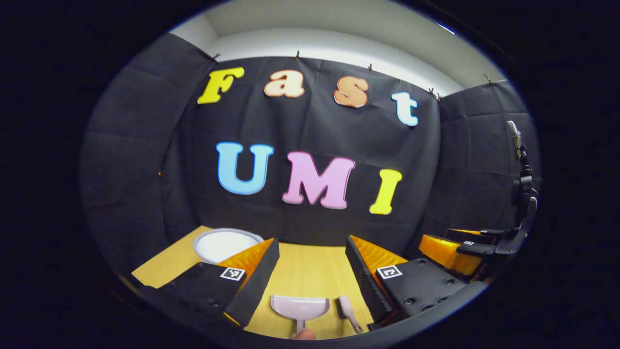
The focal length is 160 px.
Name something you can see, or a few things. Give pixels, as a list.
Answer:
- pink dustpan (300, 307)

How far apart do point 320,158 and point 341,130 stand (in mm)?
153

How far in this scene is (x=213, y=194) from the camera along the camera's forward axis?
59.8 centimetres

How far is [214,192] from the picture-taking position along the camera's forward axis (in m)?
0.596

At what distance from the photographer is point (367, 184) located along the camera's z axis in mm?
605

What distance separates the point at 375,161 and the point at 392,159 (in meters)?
0.087

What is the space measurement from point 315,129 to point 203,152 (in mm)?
509

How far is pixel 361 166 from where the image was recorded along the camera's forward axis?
1.956 feet

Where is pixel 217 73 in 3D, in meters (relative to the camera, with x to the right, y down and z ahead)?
(-0.476, -0.607, 0.513)

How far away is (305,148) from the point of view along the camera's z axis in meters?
0.581

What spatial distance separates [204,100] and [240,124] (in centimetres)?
28.8

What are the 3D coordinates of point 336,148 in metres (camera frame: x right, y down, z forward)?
(0.106, -0.126, 0.582)

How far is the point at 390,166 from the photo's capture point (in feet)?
1.955

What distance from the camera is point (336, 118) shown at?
569 mm

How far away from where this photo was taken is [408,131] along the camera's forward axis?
22.31 inches
